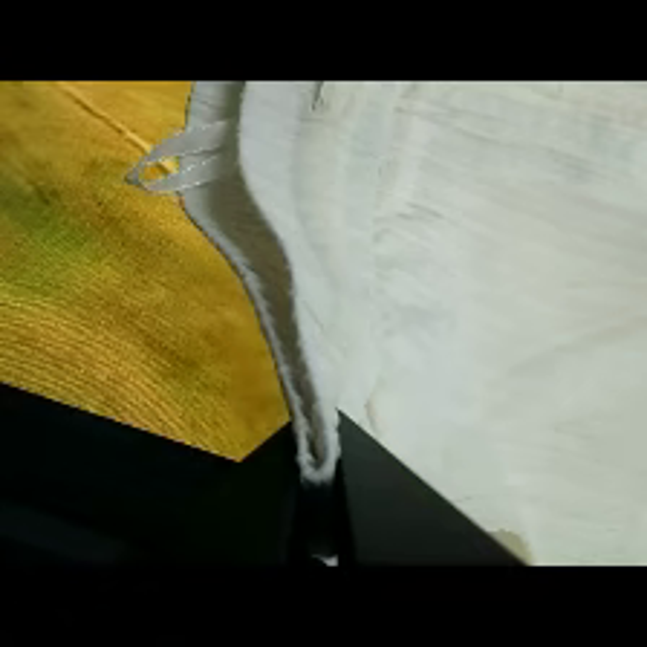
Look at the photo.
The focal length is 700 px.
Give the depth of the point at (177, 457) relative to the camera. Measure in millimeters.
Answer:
250 millimeters
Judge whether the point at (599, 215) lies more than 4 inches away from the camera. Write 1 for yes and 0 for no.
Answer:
1
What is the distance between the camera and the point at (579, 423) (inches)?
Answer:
10.2 inches
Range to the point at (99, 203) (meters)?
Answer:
0.234 meters
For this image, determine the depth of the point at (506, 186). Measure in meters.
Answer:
0.244 meters
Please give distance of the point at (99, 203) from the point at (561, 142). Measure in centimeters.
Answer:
16.2 centimeters
